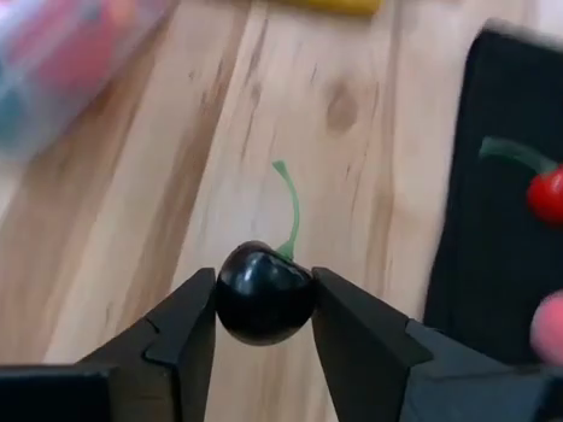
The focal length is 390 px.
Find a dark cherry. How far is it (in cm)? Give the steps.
Position in the image: (264, 287)
Edges: (220, 271), (303, 324)
Apparent size = √((303 − 220)² + (324 − 271)²) = 98 px
Physical size ≈ 2.5 cm
Depth = focal length × physical size / apparent size = 390 × 2.5 / 98 = 9.9 cm
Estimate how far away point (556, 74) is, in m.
0.225
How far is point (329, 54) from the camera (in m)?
0.233
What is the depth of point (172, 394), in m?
0.057
